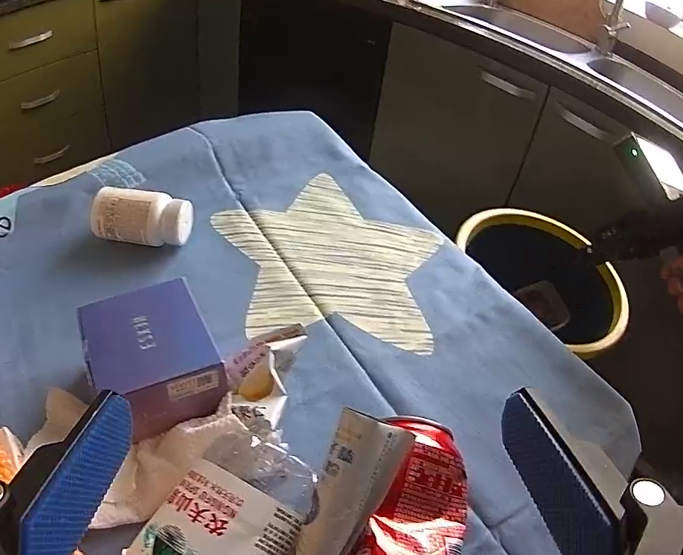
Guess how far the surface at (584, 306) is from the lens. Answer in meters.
Estimated at 0.56 meters.
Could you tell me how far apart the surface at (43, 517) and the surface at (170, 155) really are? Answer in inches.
roughly 17 inches
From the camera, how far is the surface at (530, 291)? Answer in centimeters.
It's roughly 61 centimeters from the lens.
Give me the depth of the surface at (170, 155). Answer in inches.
It's roughly 18 inches from the lens.
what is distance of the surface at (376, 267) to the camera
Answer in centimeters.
Looks like 40 centimeters.
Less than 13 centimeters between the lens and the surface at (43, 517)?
yep
